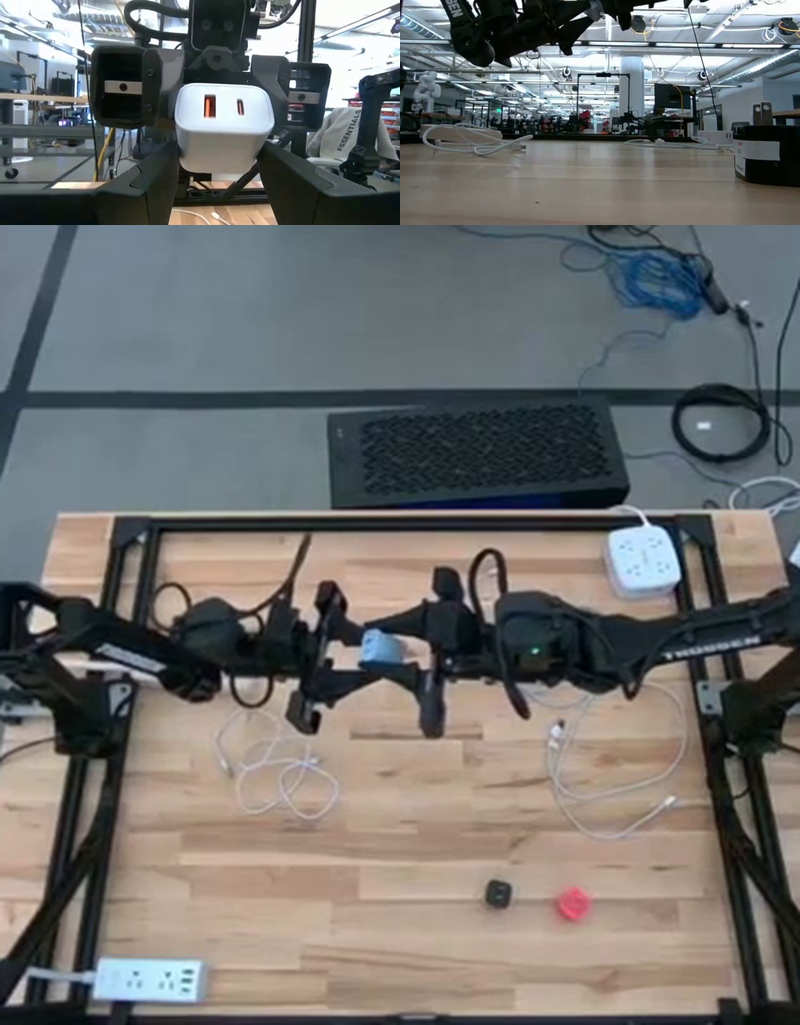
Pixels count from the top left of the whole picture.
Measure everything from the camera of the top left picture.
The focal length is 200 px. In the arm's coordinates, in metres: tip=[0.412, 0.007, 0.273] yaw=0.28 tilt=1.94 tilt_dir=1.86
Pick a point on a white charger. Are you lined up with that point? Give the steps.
White charger: pixel (223, 128)
Going straight down, the gripper lands at: (220, 165)
Gap right in the image ≈ -0.002 m
Gap up in the image ≈ -0.028 m, ignoring height (the point only appears above the landing spot because of the viewpoint)
Image right, in the arm's axes = (cos(yaw), sin(yaw)) = (cos(0.28), sin(0.28)) = (0.961, 0.276)
Image up, in the arm's axes = (-sin(yaw), cos(yaw)) = (-0.276, 0.961)
Move = gap right × image right + gap up × image up = -0.002 × (0.961, 0.276) + (-0.028) × (-0.276, 0.961) = (0.006, -0.027) m
Goal = tip + move = (0.412, 0.007) + (0.006, -0.027) = (0.418, -0.020) m
Length of the move = √(0.006² + (-0.027)²) = 0.028 m
Lined up (within 0.02 m)? 0.028 ≥ 0.02, so no
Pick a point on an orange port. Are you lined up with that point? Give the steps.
Orange port: pixel (210, 107)
Going straight down, the gripper lands at: (220, 165)
Gap right in the image ≈ -0.007 m
Gap up in the image ≈ -0.020 m, ignoring height (the point only appears above the landing spot because of the viewpoint)
Image right, in the arm's axes = (cos(yaw), sin(yaw)) = (cos(0.28), sin(0.28)) = (0.961, 0.276)
Image up, in the arm's axes = (-sin(yaw), cos(yaw)) = (-0.276, 0.961)
Move = gap right × image right + gap up × image up = -0.007 × (0.961, 0.276) + (-0.020) × (-0.276, 0.961) = (-0.001, -0.021) m
Goal = tip + move = (0.412, 0.007) + (-0.001, -0.021) = (0.411, -0.014) m
Length of the move = √((-0.001)² + (-0.021)²) = 0.021 m
Lined up (within 0.02 m)? 0.021 ≥ 0.02, so no
